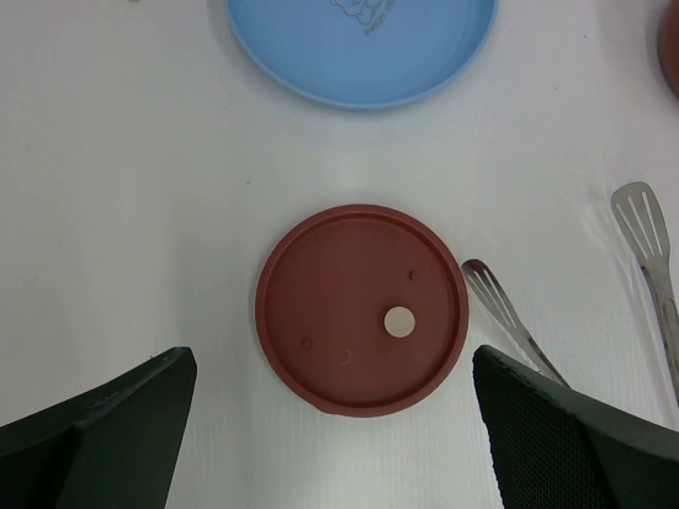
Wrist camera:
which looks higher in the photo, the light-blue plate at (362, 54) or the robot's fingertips The light-blue plate at (362, 54).
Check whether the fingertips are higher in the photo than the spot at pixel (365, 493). Yes.
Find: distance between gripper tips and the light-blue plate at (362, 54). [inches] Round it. About 11 inches.
